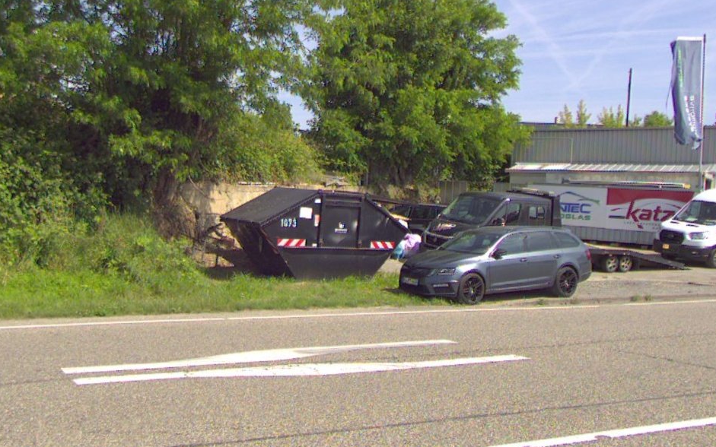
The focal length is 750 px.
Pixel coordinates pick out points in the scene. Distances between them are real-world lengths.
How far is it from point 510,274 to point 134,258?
25.7 feet

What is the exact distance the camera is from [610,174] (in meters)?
32.7

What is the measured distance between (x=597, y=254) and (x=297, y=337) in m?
16.0

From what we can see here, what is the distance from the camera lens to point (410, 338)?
9.85 meters

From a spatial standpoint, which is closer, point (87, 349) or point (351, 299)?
point (87, 349)

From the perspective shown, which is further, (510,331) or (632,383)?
(510,331)

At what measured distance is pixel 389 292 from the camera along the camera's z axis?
50.3ft

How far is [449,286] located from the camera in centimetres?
1575

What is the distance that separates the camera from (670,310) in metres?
14.6

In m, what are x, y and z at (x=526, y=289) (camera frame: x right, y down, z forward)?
(3.62, 1.40, 17.41)

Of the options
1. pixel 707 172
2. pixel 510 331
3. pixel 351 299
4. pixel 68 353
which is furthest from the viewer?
pixel 707 172

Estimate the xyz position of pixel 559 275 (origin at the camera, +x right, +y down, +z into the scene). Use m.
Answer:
(4.31, 1.10, 17.34)

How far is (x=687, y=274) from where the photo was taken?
22.3 metres

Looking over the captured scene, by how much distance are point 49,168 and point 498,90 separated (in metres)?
24.8

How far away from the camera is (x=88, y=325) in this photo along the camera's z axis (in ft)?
32.2

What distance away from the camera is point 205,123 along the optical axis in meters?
18.6

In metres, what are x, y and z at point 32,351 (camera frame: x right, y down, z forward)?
(-3.55, 1.35, 7.74)

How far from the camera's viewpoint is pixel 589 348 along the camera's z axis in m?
9.90

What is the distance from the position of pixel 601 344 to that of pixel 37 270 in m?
9.35

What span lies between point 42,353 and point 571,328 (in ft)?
25.1

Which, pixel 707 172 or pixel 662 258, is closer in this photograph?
pixel 662 258

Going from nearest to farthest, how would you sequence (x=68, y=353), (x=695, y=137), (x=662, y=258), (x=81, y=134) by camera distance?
(x=68, y=353) < (x=81, y=134) < (x=662, y=258) < (x=695, y=137)

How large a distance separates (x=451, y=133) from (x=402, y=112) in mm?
3952
